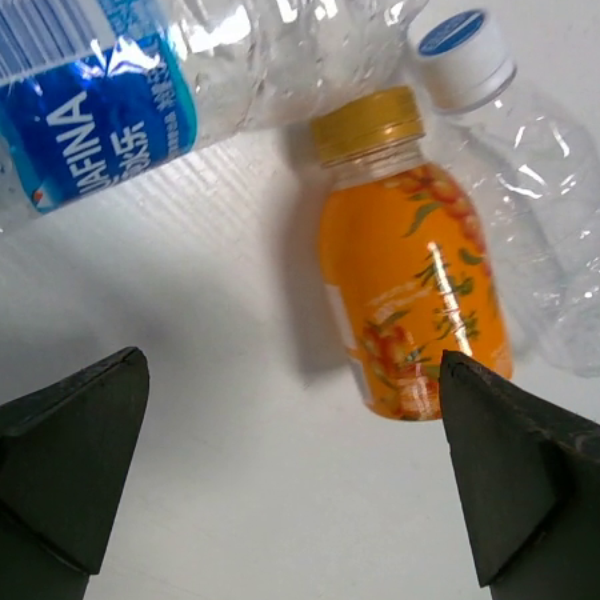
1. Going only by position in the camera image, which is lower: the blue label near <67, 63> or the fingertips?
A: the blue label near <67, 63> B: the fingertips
B
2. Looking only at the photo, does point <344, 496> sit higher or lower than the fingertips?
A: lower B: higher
A
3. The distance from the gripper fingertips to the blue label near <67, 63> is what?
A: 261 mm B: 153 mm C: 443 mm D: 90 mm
D
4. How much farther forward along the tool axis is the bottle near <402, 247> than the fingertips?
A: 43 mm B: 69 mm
A
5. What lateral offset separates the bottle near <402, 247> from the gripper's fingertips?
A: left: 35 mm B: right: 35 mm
B
